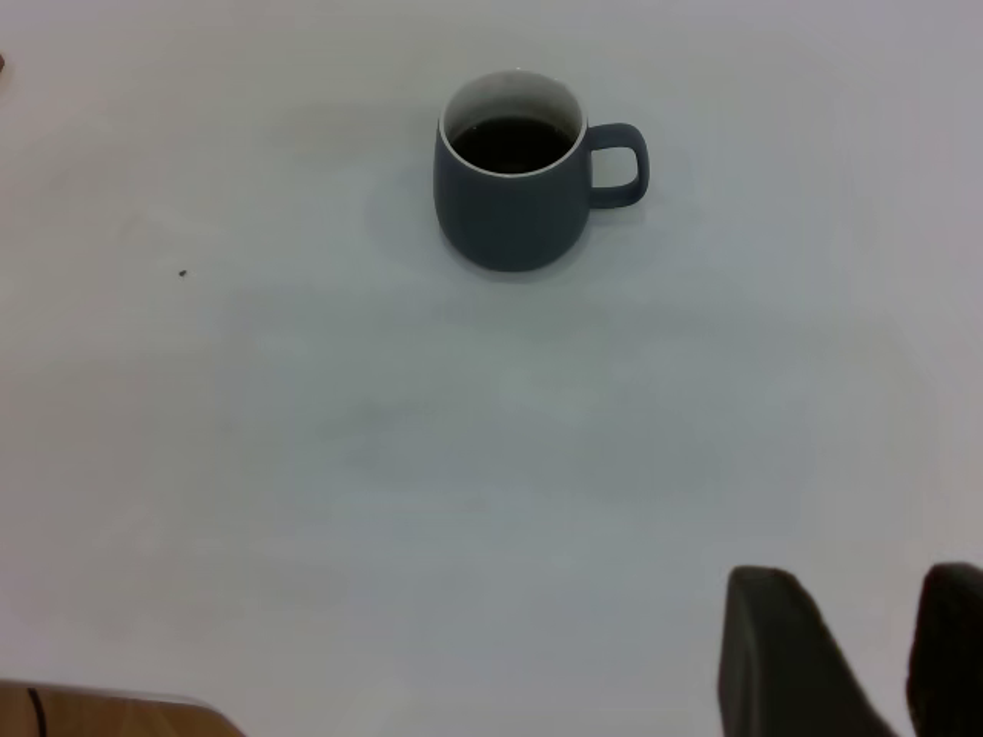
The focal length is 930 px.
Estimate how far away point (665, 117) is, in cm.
64.2
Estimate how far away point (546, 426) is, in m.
0.523
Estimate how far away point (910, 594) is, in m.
0.477
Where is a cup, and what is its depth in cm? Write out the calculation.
Position in the image: (515, 201)
Opposite edges: (478, 264), (575, 98)
Span in pixels = sqrt((575 - 478)**2 + (264 - 98)**2) = 192 px
True span ~ 11.2 cm
Distance from the camera = focal length * true span / span in pixels = 930 * 11.2 / 192 = 54.2 cm
